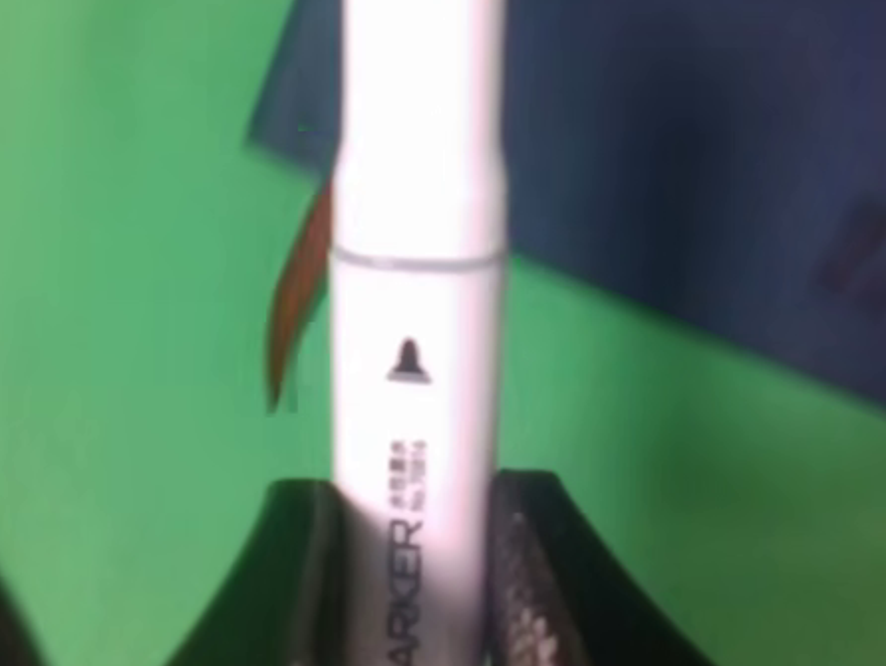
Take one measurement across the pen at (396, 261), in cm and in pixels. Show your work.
Real size: about 1.6 cm
Edges: (330, 260), (503, 264)
Apparent size = sqrt((503 - 330)^2 + (264 - 260)^2) = 173 px
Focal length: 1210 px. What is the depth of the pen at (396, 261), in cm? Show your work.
Distance from the camera = focal length * real size / apparent size = 1210 * 1.6 / 173 = 11.2 cm
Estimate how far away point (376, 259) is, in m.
0.110
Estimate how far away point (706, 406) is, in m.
0.240
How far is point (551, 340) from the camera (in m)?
0.236
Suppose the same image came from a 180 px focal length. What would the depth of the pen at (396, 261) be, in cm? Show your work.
Distance from the camera = focal length * real size / apparent size = 180 * 1.6 / 173 = 1.7 cm
